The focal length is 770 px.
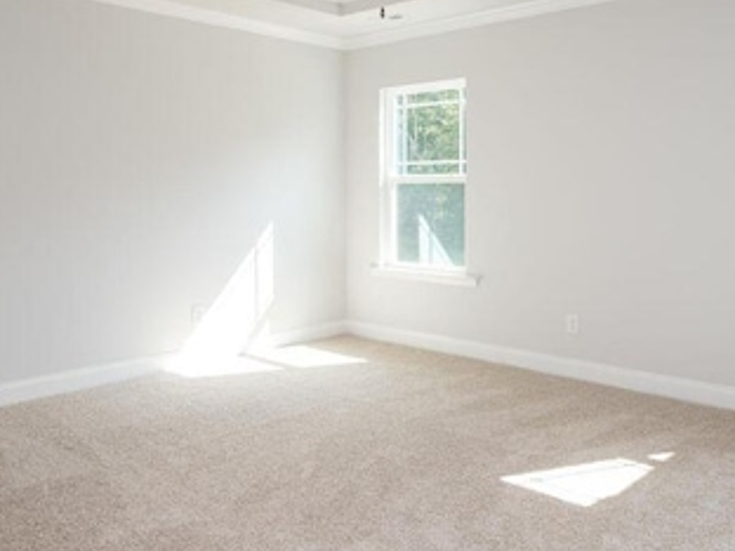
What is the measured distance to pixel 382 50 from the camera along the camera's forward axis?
605cm

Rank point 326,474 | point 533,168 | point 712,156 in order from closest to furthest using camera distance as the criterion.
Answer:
1. point 326,474
2. point 712,156
3. point 533,168

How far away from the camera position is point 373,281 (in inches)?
252

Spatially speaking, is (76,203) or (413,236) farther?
(413,236)

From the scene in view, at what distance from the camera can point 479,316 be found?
18.5 feet

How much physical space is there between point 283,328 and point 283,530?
325cm

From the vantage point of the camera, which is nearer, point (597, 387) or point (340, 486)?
point (340, 486)

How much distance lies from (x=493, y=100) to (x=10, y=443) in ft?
11.9

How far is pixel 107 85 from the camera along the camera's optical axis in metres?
4.90

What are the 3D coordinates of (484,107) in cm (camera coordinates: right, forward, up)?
(84, 543, 121)

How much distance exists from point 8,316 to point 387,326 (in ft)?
9.22

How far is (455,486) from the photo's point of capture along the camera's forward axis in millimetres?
3349

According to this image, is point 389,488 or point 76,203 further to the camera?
point 76,203

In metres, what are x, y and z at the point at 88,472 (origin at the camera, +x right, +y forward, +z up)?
(-1.22, 3.58, -0.85)

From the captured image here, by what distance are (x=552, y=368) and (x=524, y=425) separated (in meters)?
1.15

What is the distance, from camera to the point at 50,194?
472 centimetres

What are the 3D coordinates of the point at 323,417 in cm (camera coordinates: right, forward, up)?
(-23, 432, -76)

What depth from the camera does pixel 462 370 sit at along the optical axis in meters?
5.32

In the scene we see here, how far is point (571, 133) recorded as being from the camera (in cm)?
496

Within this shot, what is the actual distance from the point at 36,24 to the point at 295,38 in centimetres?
201

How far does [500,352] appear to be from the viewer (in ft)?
18.1

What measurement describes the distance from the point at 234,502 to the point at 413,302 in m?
3.09

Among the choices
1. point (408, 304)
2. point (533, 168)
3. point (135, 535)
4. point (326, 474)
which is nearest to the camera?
point (135, 535)
